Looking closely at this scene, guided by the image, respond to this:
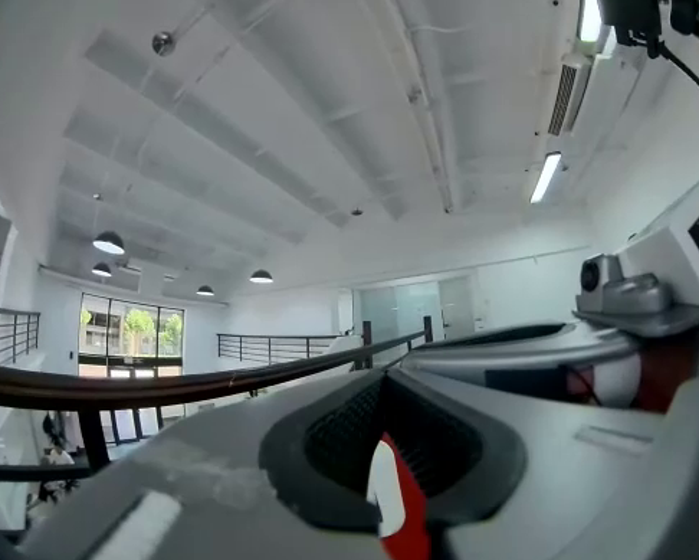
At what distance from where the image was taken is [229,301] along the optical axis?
23.447ft

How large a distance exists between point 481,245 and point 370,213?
245.2 cm

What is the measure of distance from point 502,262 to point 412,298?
2909 millimetres

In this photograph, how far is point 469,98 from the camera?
169.3 cm

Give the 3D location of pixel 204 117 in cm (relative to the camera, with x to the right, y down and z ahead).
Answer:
(-198.7, -205.6, 219.7)

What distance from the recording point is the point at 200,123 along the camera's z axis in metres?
2.221

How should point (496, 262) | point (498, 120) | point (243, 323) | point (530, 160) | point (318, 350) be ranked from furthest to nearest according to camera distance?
point (243, 323) → point (318, 350) → point (496, 262) → point (530, 160) → point (498, 120)

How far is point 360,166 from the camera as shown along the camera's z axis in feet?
10.153

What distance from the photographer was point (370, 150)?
2820mm

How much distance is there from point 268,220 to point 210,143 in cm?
249.9

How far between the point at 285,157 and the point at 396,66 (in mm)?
2162

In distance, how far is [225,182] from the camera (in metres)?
3.511

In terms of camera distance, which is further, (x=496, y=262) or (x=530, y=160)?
(x=496, y=262)

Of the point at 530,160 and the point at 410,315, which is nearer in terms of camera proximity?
the point at 530,160

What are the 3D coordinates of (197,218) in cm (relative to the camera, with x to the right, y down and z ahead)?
(-348.9, -132.2, 442.5)

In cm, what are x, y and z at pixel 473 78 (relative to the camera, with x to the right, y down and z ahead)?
(120.0, -204.4, 143.4)

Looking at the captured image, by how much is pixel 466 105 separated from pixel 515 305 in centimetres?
339.9

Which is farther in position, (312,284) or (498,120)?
(312,284)

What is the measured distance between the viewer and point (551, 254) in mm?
2956

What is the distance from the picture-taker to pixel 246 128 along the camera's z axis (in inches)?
96.79

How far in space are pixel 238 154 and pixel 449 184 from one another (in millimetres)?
3347

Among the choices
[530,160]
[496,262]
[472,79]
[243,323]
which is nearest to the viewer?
[472,79]

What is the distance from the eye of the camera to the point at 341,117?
220.0 cm
